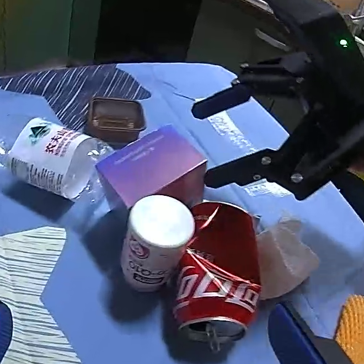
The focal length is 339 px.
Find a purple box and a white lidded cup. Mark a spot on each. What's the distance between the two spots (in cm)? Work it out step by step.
Purple box: pixel (151, 173), depth ≈ 26.9 cm
White lidded cup: pixel (157, 242), depth ≈ 22.7 cm
Offset in the image plane ≈ 5.1 cm
Depth offset = 26.9 - 22.7 = 4.2 cm
Straight-line distance = sqrt(offset in the image plane^2 + depth offset^2) = sqrt(5.1^2 + 4.2^2) = 6.6 cm
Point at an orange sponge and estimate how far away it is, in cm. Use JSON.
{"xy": [363, 331], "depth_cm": 26.8}
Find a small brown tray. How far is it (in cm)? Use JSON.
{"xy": [115, 115], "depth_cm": 43.5}
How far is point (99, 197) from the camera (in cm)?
35.2
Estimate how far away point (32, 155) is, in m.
0.30
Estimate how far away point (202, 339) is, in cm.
26.6
